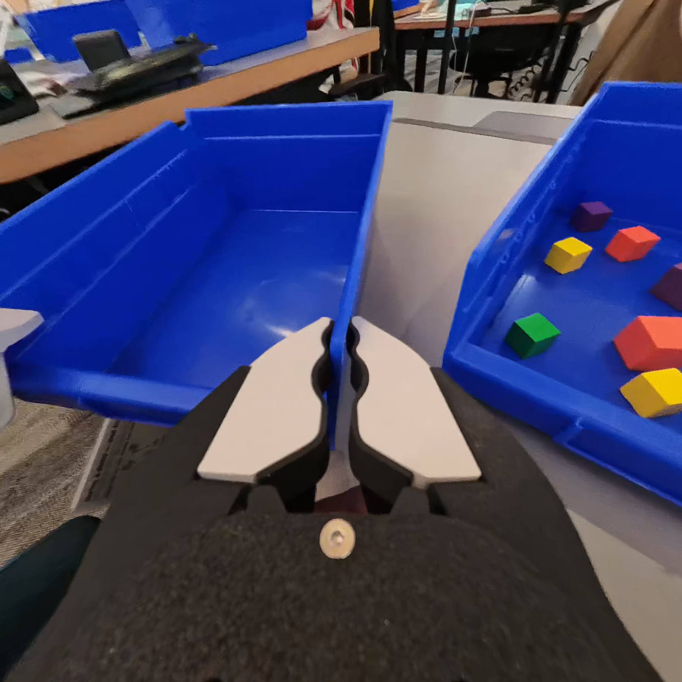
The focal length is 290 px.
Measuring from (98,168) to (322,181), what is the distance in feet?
0.64

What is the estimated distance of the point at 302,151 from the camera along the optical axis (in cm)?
29.3

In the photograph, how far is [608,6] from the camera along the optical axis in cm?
164.0

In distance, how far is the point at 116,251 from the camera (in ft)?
0.75

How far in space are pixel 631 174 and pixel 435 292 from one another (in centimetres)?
21.3

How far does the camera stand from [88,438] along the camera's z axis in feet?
3.32

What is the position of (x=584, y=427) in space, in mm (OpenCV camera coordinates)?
(110, 39, 128)

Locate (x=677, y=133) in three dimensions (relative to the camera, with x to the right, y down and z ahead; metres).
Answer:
(0.273, -0.168, 0.233)

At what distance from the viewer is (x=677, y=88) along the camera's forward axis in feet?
0.72

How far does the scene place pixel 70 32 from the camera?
0.88m

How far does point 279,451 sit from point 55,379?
15.7 cm

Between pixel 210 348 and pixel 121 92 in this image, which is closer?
pixel 210 348

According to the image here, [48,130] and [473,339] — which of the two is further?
[48,130]

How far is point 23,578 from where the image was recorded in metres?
0.18

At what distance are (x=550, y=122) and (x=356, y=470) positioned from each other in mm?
646

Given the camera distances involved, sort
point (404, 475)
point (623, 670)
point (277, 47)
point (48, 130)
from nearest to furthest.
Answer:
point (623, 670) < point (404, 475) < point (48, 130) < point (277, 47)

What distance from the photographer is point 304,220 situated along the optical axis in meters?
0.33

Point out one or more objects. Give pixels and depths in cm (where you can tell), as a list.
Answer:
- cube box (480, 295)
- purple cube (670, 286): 21.3 cm
- orange cube (649, 341): 17.4 cm
